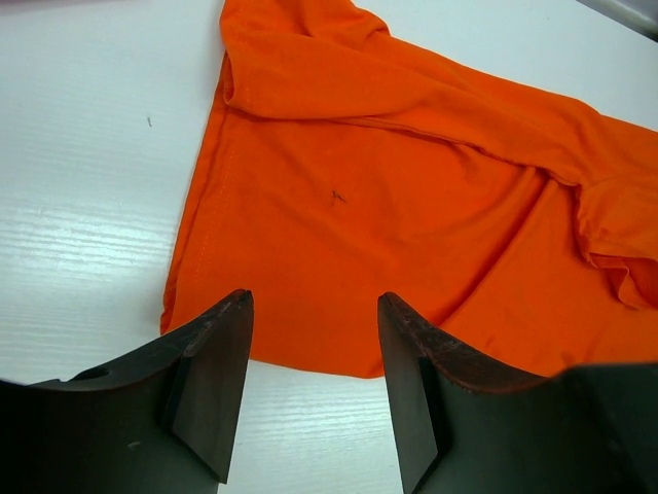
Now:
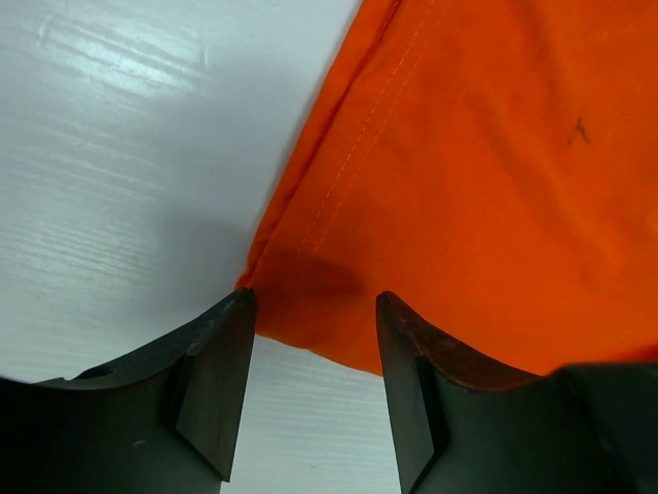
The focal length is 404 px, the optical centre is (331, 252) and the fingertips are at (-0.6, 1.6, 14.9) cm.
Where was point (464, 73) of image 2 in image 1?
[259, 184]
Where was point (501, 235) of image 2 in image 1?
[313, 262]
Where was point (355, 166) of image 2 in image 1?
[212, 241]
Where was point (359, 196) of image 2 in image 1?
[219, 256]
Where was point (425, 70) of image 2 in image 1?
[237, 188]
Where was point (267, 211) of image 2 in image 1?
[169, 273]
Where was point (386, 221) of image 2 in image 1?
[239, 267]
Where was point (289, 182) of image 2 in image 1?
[177, 257]
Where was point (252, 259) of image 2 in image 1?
[167, 302]
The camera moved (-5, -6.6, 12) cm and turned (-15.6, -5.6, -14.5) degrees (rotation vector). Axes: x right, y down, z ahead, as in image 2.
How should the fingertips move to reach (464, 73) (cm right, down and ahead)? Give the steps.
Match in image 1: (259, 184)
Lens distortion: small
Corrected for the turn = (259, 184) rotated by (15.6, 5.6, 14.5) degrees = (330, 52)
Shift in x = 330 - 464 = -134 px
Pixels from centre = 330 - 331 = -1 px
Depth = (focal length × move right - pixels from centre × move ahead) / shift = (404 × (-5) - (-1) × 12) / (-134) = (-2020 - (-12)) / (-134) = -2008 / (-134) = 15.0 cm
Right of the camera = (x - centre x) × depth / focal length = (464 - 331) × 15.0 / 404 = 4.9 cm
Down from the camera = (y - centre y) × depth / focal length = (73 - 252) × 15.0 / 404 = -6.6 cm
Offset = (right, down, depth) - fingertips = (4.9, -6.6, 15.0) - (-0.6, 1.6, 14.9) = (5.5, -8.2, 0.1) cm
If I closed now, would that point be between the fingertips? no
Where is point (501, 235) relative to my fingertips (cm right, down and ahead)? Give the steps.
Match in image 1: (313, 262)
Lens distortion: small
Corrected for the turn = (313, 262) rotated by (15.6, 5.6, 14.5) degrees = (365, 151)
Shift in x = 365 - 501 = -136 px
Pixels from centre = 365 - 331 = 34 px
Depth = (focal length × move right - pixels from centre × move ahead) / shift = (404 × (-5) - 34 × 12) / (-136) = (-2020 - 408) / (-136) = -2428 / (-136) = 17.9 cm
Right of the camera = (x - centre x) × depth / focal length = (501 - 331) × 17.9 / 404 = 7.5 cm
Down from the camera = (y - centre y) × depth / focal length = (235 - 252) × 17.9 / 404 = -0.8 cm
Offset = (right, down, depth) - fingertips = (7.5, -0.8, 17.9) - (-0.6, 1.6, 14.9) = (8.1, -2.4, 3.0) cm
If I closed now, would that point be between the fingertips? no
